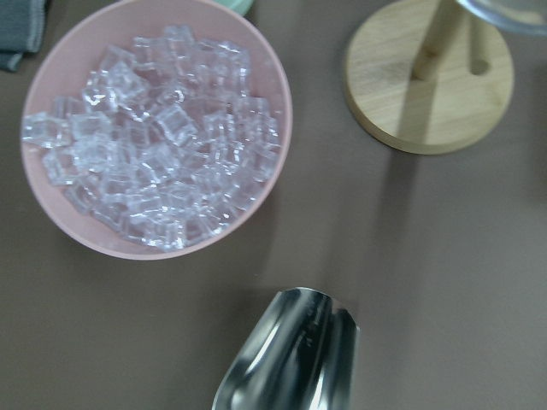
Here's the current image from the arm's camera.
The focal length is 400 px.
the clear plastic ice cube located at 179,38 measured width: 2.3 centimeters
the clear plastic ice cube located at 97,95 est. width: 2.7 centimeters
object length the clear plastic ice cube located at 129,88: 3.5 centimeters
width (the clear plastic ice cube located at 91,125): 2.1 centimeters
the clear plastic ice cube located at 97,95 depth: 33.5 centimeters
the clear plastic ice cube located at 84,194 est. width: 2.7 centimeters
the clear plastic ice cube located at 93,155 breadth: 2.8 centimeters
